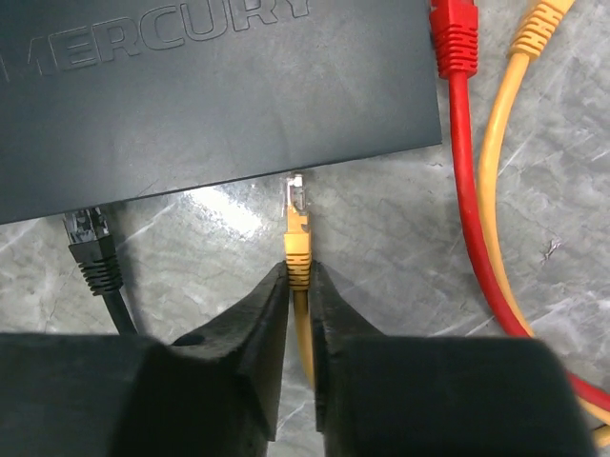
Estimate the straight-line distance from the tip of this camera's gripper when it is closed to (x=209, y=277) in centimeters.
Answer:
3.8

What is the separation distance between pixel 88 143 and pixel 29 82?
26 millimetres

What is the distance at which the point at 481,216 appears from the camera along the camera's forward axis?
0.130 meters

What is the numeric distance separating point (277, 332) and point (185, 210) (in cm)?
6.8

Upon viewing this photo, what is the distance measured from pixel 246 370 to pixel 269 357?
29mm

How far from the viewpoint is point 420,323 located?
15.3cm

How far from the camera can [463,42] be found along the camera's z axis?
0.383 ft

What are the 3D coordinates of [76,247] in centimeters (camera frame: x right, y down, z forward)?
(-8.8, 0.8, 13.9)

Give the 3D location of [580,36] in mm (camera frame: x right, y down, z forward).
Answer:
(92, -65, 128)

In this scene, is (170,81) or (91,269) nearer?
(170,81)

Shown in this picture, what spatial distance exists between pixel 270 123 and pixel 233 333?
0.218ft

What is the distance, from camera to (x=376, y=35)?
0.110 meters

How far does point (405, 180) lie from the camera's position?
0.142 metres

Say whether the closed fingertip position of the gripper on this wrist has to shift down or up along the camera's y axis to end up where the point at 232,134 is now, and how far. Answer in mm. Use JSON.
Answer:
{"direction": "up", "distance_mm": 48}

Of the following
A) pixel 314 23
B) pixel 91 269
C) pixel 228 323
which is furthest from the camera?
pixel 91 269

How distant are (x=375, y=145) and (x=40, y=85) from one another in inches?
4.30

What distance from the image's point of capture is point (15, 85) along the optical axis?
0.396 feet

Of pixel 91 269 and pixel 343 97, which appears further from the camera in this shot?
pixel 91 269

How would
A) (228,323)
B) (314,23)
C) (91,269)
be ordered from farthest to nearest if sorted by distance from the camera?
(91,269) > (314,23) > (228,323)

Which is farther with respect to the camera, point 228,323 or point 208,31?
point 208,31

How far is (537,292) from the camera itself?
14.7 cm

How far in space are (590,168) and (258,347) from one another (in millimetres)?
135

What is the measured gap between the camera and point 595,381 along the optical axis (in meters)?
0.152

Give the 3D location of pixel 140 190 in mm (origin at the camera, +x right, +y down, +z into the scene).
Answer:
(-57, -12, 125)

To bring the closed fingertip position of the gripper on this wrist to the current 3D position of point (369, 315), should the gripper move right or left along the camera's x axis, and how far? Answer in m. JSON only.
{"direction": "right", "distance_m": 0.029}

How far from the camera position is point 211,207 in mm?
150

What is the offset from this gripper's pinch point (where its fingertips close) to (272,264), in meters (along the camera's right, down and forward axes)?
(-0.011, -0.003, 0.003)
